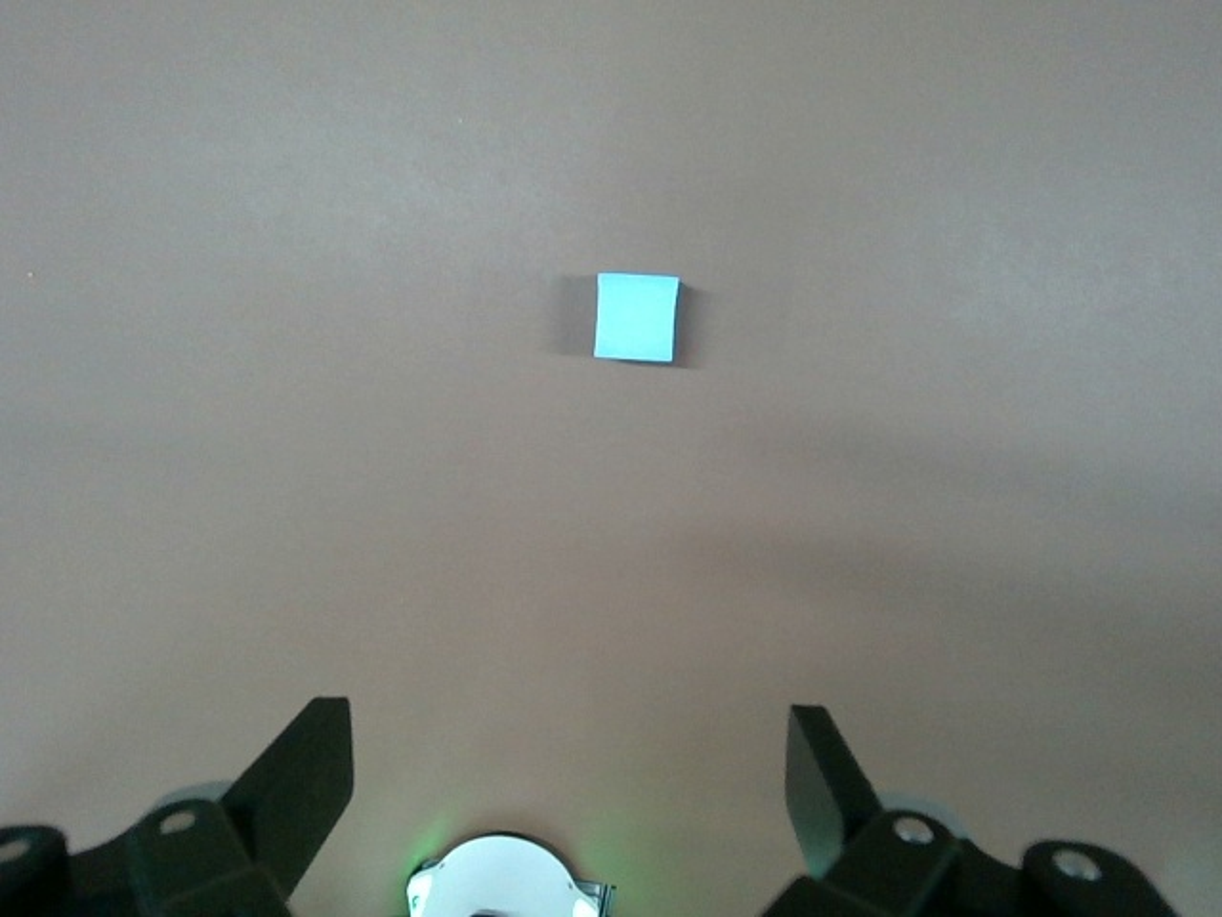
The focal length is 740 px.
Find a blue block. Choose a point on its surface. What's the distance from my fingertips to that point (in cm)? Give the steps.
Where the fingertips would meet: at (570, 746), depth ~ 16.4 cm
Blue block: at (638, 304), depth ~ 54.5 cm
Ahead = object depth - fingertip depth = 54.5 - 16.4 = 38.1 cm
Right of the fingertips ~ 2.6 cm
Down from the fingertips ~ -18.1 cm
Total distance = sqrt(ahead**2 + right**2 + down**2) = sqrt(38.1**2 + 2.6**2 + (-18.1)**2) = 42.3 cm
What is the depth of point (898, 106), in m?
0.566
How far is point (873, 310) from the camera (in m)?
0.599
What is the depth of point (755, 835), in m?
0.704
